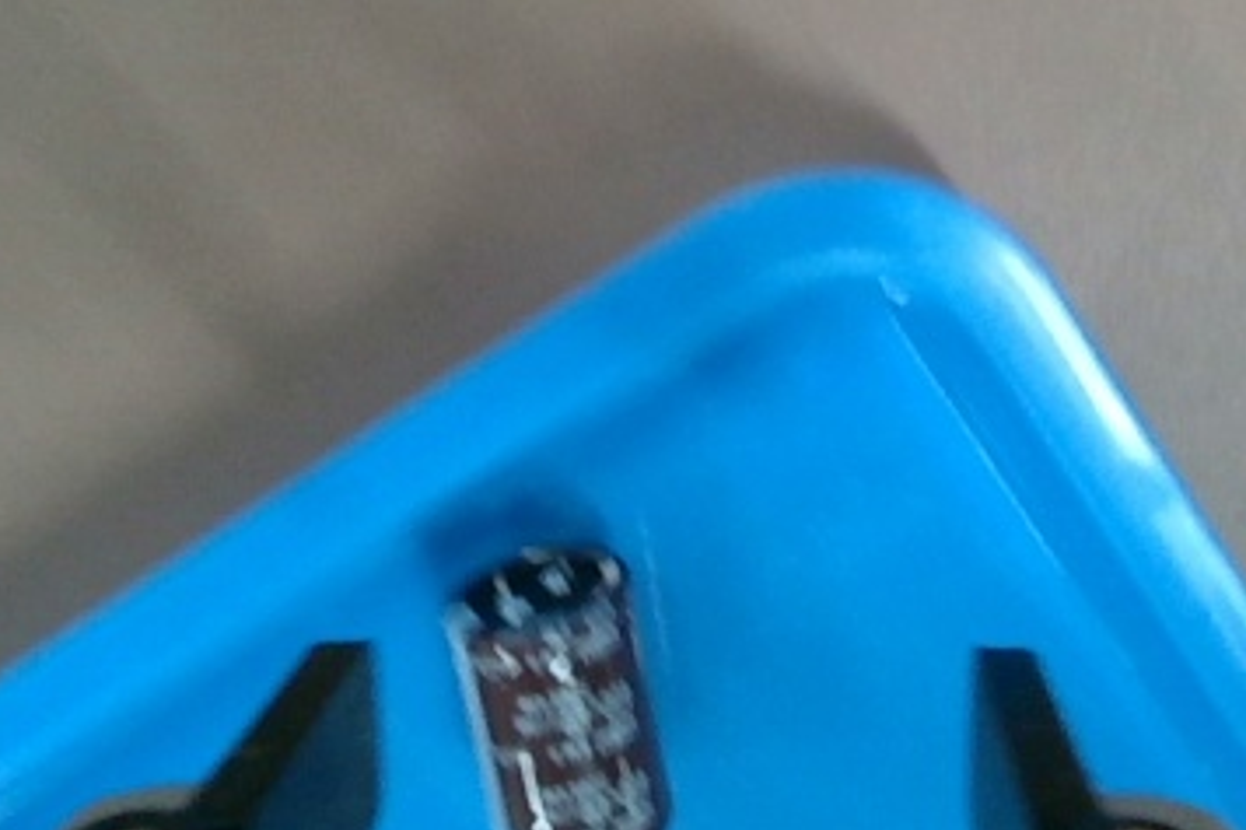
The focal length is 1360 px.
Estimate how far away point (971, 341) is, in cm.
19.5
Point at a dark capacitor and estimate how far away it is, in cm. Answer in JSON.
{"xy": [558, 723], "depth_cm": 20.7}
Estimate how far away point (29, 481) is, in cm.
22.8
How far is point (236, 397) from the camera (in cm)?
22.5
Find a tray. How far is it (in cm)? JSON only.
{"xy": [1097, 397], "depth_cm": 19.5}
